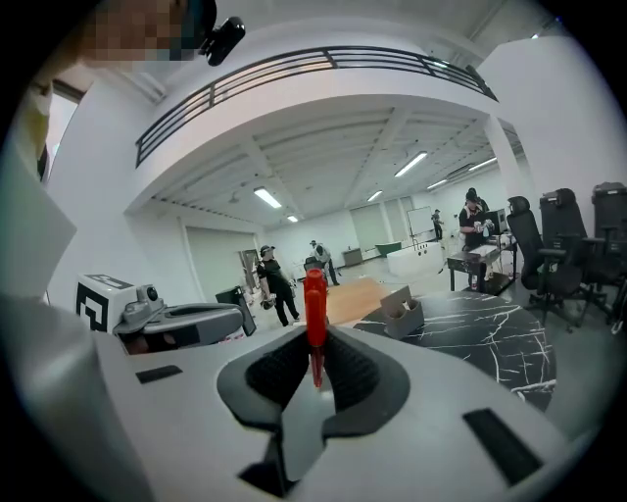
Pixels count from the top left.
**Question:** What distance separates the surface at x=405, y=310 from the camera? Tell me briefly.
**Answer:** Roughly 1.7 feet from the viewpoint.

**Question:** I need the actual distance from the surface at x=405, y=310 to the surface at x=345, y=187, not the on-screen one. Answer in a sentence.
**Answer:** My estimate is 15.4 feet.

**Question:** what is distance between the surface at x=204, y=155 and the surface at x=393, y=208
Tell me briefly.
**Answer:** Approximately 19.7 feet.

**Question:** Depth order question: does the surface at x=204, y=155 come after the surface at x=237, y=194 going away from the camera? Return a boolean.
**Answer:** false

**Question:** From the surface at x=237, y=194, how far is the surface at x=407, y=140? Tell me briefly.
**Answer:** Somewhere around 12.3 feet.

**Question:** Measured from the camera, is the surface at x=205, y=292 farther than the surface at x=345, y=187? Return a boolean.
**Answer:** false

